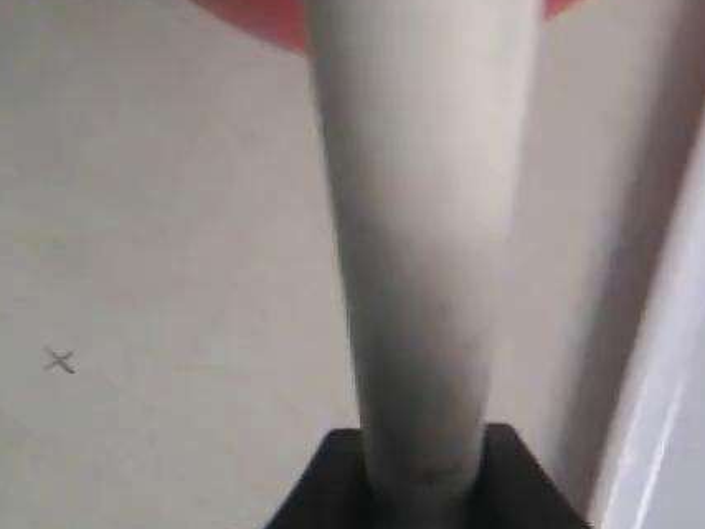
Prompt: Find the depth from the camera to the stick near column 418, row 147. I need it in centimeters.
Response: 6.0 centimeters.

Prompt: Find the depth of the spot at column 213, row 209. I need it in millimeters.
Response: 230 millimeters.

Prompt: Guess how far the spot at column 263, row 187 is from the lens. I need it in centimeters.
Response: 22.8 centimeters.

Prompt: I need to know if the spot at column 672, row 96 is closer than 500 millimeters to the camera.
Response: Yes.

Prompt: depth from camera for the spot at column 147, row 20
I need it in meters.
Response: 0.218 meters.

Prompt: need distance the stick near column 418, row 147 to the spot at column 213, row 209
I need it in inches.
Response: 6.9 inches.

